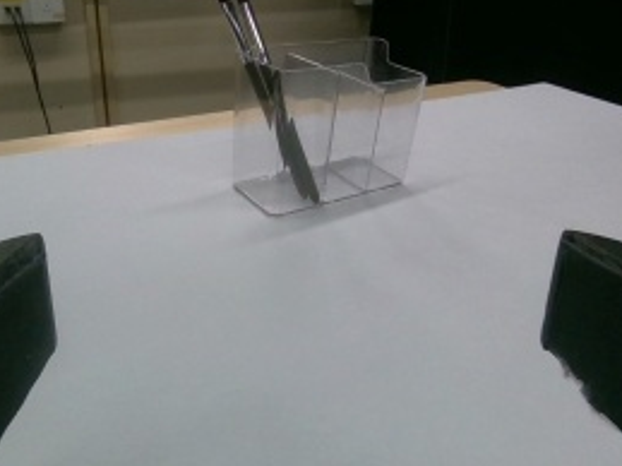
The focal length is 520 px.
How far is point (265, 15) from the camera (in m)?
1.660
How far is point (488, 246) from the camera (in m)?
0.332
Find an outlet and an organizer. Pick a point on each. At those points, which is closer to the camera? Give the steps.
Outlet: pixel (42, 8), depth ≈ 130.2 cm
Organizer: pixel (349, 92), depth ≈ 33.3 cm
Compare the depths: 33.3 < 130.2
Closer to the camera: organizer
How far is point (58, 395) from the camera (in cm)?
21.7
